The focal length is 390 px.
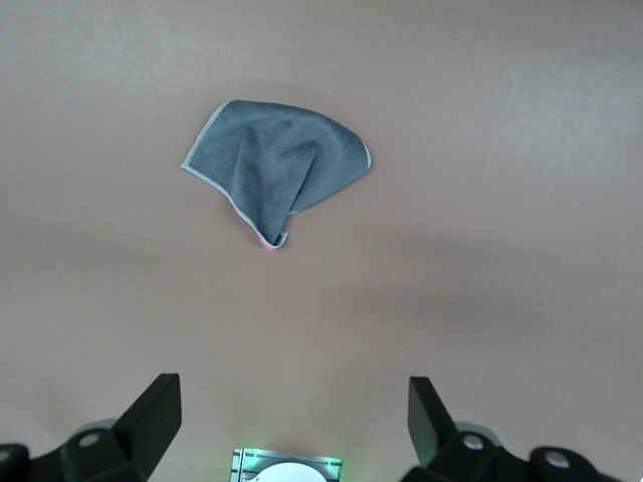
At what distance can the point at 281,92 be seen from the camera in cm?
52.3

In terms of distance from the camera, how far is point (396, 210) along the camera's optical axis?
572 mm

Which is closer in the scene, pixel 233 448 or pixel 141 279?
pixel 141 279

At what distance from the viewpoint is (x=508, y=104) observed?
1.753ft

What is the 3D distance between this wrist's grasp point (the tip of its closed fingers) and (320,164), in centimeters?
41.3

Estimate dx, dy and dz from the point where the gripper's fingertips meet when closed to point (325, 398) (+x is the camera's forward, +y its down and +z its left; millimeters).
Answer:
(495, 205, -12)

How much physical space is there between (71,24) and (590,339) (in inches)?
35.27

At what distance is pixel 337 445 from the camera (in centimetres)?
68.8

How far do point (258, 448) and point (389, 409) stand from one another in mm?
242

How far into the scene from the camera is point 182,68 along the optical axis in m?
0.51

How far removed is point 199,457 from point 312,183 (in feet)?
1.74

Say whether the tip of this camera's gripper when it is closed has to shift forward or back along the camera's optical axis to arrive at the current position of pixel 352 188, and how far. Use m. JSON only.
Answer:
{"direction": "forward", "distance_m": 0.397}

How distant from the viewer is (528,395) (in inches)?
26.36

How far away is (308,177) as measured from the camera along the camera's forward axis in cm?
54.6

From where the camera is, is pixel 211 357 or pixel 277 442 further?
pixel 277 442

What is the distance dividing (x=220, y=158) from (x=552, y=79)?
468mm

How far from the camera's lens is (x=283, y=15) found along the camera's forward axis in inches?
19.48

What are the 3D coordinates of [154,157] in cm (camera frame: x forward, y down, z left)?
(54.1, -11.9, 23.7)

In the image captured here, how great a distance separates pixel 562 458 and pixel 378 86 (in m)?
0.50

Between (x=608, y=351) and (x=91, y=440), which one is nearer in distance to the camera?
(x=91, y=440)

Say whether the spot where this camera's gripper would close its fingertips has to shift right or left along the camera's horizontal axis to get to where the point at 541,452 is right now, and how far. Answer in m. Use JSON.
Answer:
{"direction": "right", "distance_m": 0.067}

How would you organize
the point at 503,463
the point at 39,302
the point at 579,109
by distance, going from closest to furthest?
the point at 503,463 → the point at 579,109 → the point at 39,302

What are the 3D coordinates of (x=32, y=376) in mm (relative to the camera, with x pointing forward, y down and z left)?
(632, 219, 478)

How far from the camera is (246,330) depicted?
61.9 cm

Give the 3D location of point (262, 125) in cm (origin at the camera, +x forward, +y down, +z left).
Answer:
(52.3, -15.8, 8.3)

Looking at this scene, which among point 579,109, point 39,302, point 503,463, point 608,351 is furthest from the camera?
point 608,351

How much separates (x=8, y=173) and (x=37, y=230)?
86 mm
